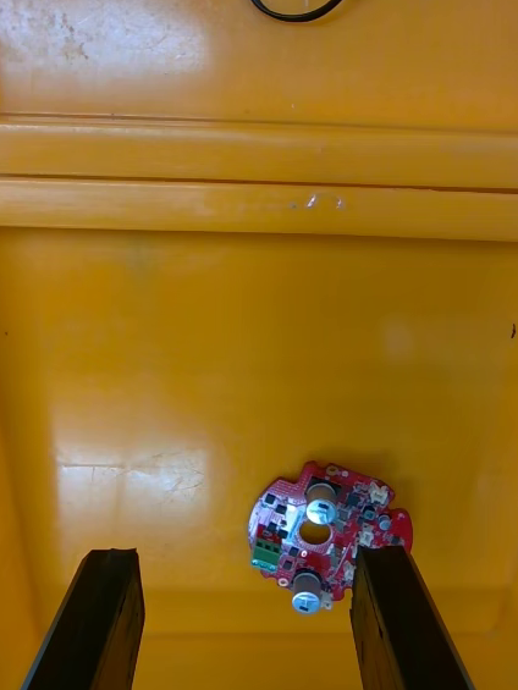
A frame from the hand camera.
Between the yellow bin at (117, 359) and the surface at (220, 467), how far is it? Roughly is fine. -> approximately 8 centimetres
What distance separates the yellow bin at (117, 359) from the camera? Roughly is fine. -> approximately 24 centimetres
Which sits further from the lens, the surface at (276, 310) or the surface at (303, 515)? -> the surface at (303, 515)
